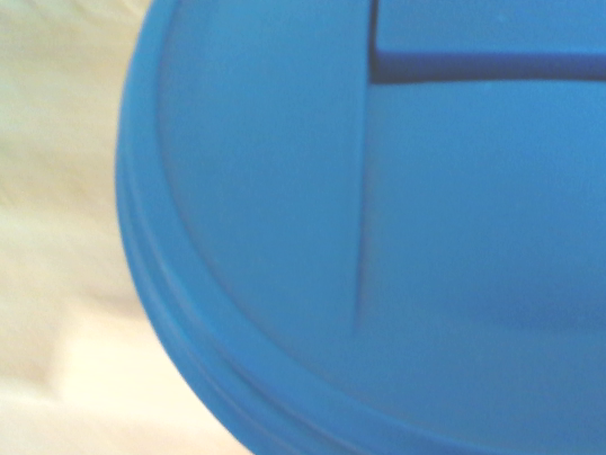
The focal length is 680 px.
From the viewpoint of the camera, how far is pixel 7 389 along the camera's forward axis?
1.275ft

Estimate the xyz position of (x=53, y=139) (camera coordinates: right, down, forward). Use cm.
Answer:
(-16.8, -6.0, 46.7)

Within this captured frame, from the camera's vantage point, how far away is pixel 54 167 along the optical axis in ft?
1.501

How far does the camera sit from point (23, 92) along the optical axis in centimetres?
48.6

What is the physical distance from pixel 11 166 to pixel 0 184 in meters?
0.014

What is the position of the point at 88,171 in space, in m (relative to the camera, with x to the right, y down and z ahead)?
(-0.141, -0.037, 0.454)

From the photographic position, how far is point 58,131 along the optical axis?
1.544ft

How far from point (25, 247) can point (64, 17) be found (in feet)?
0.627

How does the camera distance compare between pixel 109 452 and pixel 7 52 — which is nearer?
pixel 109 452

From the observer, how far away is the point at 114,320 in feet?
1.328

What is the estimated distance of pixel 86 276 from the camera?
1.376ft

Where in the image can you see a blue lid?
[428,238]

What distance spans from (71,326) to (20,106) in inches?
6.81

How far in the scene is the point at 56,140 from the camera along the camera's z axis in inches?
18.39

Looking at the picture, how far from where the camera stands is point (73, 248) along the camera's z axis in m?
0.429

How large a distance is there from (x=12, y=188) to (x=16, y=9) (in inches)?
6.26
